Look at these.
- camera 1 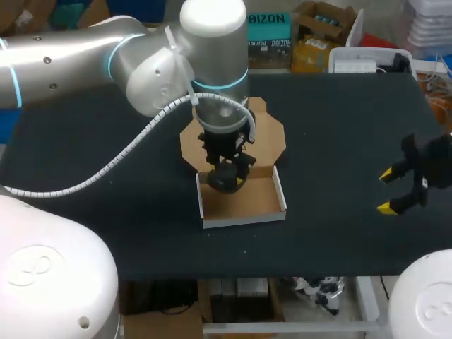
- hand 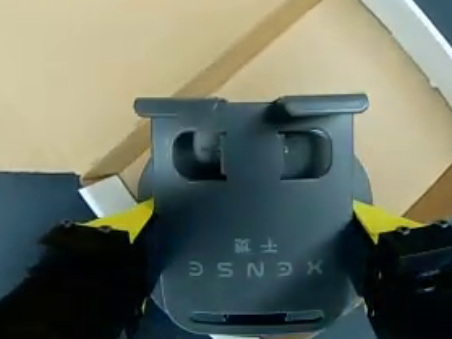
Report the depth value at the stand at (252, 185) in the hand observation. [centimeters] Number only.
9.3

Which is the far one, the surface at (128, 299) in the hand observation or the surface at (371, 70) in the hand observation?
surface at (371, 70) in the hand observation

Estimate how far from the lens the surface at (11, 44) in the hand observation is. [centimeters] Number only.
12.5

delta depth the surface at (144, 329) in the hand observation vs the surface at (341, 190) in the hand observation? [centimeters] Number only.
13.4

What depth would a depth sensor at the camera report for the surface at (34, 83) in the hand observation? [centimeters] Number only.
13.7

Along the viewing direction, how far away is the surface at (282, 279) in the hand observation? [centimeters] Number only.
9.9

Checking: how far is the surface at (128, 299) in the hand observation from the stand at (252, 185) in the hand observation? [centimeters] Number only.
4.6

